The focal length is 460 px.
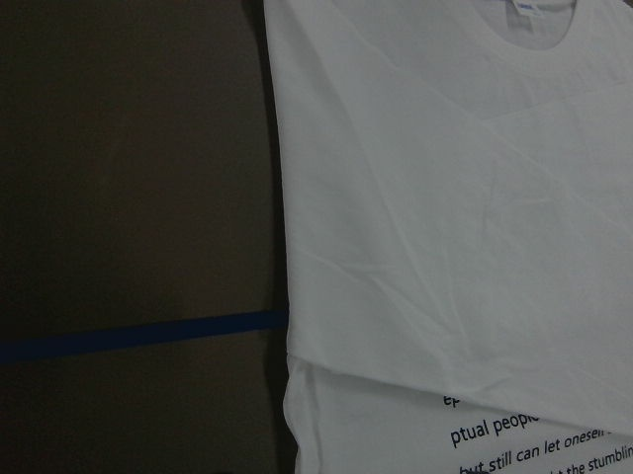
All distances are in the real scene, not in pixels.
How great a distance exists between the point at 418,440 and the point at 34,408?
203mm

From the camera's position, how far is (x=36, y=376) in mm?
206

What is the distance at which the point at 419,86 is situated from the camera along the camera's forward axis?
13.00 inches

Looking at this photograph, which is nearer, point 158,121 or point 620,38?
point 158,121

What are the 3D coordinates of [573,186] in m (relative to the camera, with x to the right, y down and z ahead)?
(0.207, -0.043, 0.371)

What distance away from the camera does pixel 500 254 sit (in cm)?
32.6

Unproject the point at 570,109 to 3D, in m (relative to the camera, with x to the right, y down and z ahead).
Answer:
(0.215, -0.111, 0.390)

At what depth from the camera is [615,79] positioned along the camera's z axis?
42.7 cm

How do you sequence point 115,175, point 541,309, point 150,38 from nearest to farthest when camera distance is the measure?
1. point 115,175
2. point 150,38
3. point 541,309

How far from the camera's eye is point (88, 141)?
0.771 feet

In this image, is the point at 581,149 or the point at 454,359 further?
the point at 581,149

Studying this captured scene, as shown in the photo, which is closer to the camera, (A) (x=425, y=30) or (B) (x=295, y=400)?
(B) (x=295, y=400)

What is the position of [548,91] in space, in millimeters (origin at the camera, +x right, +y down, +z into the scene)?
(194, -125, 385)

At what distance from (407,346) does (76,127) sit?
0.221 m

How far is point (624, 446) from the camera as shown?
33.6cm

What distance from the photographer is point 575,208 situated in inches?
14.39

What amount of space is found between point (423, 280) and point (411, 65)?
156mm

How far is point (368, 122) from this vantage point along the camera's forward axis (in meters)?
0.306

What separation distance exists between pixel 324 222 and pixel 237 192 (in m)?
0.055

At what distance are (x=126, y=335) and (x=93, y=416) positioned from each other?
38 mm

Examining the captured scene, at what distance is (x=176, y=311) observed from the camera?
0.235 meters

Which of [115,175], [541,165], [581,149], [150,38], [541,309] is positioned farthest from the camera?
[581,149]
